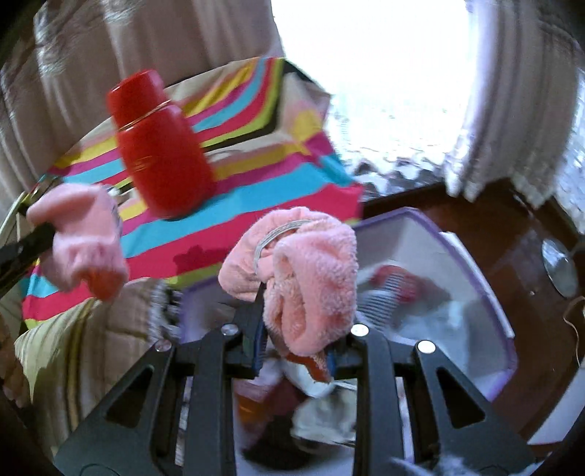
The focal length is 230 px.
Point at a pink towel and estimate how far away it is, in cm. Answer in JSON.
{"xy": [301, 252], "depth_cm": 8.7}
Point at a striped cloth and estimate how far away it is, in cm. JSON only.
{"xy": [256, 119], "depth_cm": 48.8}
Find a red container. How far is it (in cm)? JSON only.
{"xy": [163, 157], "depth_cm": 25.4}
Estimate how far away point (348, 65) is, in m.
0.594
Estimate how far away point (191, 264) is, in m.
0.263
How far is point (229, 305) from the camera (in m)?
0.269
